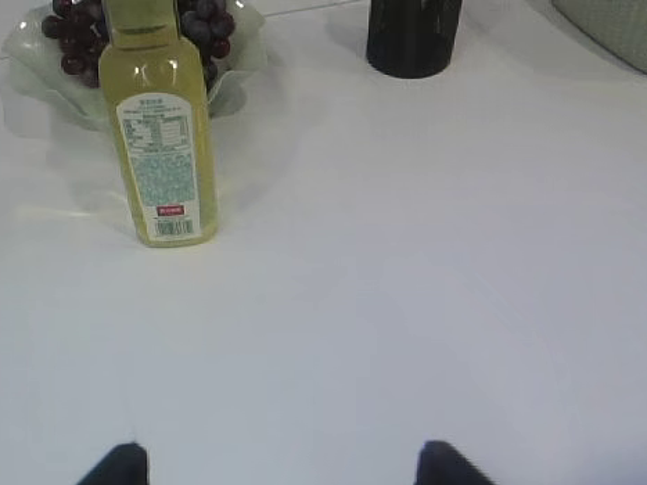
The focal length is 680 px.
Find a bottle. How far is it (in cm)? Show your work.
Pixel: (148, 68)
Endpoints: (112, 128), (206, 112)
Apparent size = sqrt((206 - 112)^2 + (128 - 112)^2) = 95 px
True size: about 5.8 cm
Depth = focal length * true size / apparent size = 680 * 5.8 / 95 = 41.5 cm
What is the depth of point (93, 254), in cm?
49.1
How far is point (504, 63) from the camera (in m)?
0.64
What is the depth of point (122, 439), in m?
0.39
